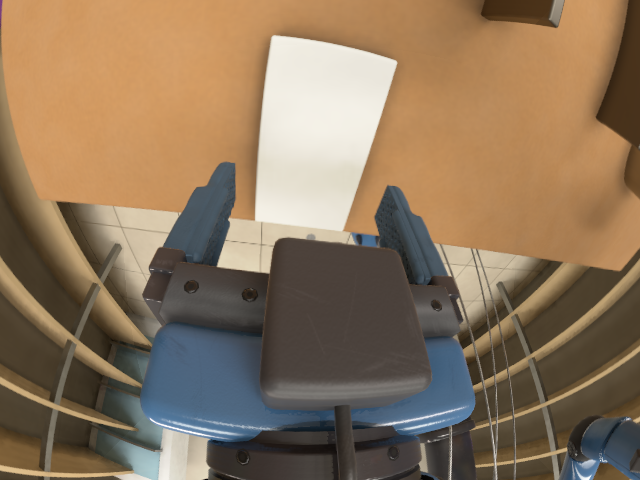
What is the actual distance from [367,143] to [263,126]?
0.073 metres

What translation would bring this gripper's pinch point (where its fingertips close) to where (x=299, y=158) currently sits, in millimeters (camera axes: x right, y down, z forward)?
(-9, -28, 18)

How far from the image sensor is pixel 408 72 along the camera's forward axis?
0.140 metres

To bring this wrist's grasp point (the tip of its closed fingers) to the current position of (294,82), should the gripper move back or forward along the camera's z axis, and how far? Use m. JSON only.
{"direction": "back", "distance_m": 0.021}

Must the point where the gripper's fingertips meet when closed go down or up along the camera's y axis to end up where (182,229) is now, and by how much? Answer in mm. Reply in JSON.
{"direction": "down", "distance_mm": 27}

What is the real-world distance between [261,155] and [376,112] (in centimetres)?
8.6

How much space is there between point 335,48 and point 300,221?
140 millimetres

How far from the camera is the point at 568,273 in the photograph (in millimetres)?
1283

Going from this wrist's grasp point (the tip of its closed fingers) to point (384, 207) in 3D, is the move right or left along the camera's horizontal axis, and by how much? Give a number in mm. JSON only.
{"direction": "right", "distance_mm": 47}

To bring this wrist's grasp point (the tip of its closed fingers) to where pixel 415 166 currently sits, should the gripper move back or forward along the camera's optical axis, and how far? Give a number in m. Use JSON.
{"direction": "forward", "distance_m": 0.040}

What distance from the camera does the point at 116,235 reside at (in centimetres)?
135.3

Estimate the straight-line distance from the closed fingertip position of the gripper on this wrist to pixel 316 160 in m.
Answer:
0.033

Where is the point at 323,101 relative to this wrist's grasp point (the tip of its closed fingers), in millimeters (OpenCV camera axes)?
(9, -58, -11)

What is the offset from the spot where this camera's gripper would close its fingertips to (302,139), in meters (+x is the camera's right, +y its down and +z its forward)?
(-0.006, -0.038, 0.008)

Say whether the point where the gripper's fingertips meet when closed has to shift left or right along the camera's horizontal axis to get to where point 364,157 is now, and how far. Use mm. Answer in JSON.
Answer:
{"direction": "right", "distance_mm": 39}

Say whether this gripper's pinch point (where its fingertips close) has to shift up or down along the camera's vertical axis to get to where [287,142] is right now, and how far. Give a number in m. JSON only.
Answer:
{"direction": "up", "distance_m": 0.037}

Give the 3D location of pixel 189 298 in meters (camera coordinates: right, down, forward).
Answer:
(-0.037, 0.016, 0.062)

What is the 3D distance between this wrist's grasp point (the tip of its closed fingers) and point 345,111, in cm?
5.9

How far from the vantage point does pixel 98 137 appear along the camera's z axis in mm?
151

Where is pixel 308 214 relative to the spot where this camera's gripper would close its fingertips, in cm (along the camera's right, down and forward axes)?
(-0.3, 1.0, 5.5)
